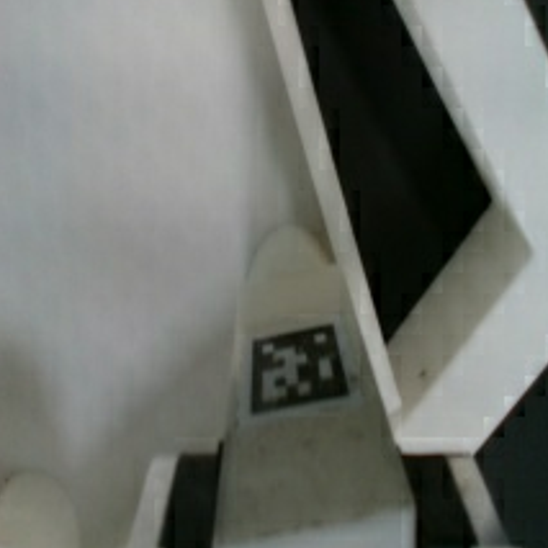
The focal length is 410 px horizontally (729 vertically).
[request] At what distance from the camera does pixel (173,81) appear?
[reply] About 13.9 cm.
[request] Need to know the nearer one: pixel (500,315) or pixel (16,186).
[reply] Pixel (500,315).
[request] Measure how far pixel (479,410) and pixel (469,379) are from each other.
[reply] About 0.7 cm.
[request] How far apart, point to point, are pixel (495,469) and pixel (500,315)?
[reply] About 5.8 cm.
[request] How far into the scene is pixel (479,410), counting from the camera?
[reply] About 12.8 cm.
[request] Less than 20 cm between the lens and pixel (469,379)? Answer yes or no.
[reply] Yes.
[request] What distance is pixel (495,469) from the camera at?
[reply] About 16.1 cm.
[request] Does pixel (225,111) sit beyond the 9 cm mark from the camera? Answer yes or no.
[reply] Yes.
